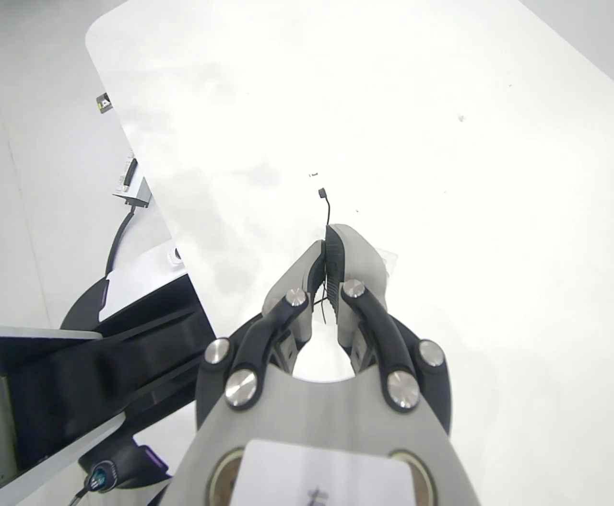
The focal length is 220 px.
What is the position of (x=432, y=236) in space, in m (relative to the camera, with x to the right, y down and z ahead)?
(0.130, 0.000, 0.257)

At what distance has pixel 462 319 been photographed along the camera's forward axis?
23.7 centimetres

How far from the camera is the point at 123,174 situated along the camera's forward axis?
1038mm

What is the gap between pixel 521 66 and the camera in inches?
11.13

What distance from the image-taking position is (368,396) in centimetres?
5.6

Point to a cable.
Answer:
(131, 173)

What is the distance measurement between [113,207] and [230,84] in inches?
47.47

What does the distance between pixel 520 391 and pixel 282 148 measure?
15.49 inches

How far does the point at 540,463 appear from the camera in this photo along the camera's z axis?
20.7 centimetres

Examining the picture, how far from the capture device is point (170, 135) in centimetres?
32.2

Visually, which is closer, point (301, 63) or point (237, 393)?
point (237, 393)

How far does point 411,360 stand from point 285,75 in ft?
1.275

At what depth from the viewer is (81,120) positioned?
3.993 ft

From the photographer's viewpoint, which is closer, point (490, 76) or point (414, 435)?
point (414, 435)

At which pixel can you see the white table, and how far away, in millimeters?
[432,119], 284 millimeters

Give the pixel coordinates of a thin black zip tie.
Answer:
(322, 193)

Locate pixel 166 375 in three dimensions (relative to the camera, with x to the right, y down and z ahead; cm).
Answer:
(-40.5, 35.4, 54.6)

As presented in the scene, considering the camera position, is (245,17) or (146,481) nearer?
(245,17)

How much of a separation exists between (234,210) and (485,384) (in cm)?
35.5

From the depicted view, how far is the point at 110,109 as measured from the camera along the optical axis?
120.6 centimetres
